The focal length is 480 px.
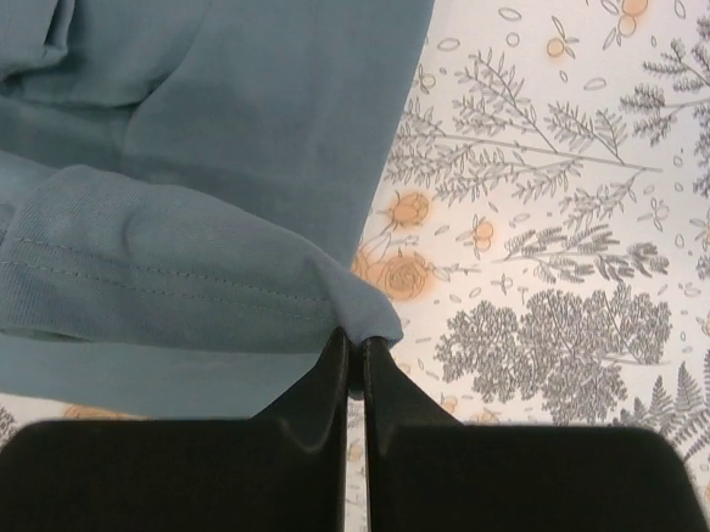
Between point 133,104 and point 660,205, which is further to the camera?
point 660,205

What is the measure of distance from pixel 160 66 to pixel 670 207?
10.93 inches

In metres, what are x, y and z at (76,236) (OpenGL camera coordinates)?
(-0.084, 0.009, -0.144)

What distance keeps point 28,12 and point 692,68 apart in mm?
305

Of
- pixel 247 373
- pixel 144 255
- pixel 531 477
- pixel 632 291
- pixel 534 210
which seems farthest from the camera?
pixel 632 291

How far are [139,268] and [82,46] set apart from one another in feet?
0.358

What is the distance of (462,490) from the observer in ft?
0.101

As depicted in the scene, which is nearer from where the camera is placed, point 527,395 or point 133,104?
point 133,104

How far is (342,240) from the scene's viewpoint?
0.254 meters

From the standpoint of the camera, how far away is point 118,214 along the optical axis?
0.476ft

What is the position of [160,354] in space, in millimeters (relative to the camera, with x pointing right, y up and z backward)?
(-95, -43, -233)

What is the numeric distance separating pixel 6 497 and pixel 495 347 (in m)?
0.287

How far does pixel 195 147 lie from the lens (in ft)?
0.743

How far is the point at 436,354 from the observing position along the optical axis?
0.957ft

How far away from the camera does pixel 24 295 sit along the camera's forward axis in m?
0.143

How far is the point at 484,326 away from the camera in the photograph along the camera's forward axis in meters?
0.288

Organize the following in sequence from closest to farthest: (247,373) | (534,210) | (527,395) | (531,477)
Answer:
(531,477) < (247,373) < (534,210) < (527,395)

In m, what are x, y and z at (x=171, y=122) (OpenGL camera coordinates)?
(-0.084, 0.065, -0.219)

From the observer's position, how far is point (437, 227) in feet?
0.857

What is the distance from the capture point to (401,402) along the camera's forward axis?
0.087 meters

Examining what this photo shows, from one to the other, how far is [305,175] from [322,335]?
0.372 feet

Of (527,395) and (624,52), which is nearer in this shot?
(624,52)

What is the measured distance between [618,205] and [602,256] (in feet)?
0.102
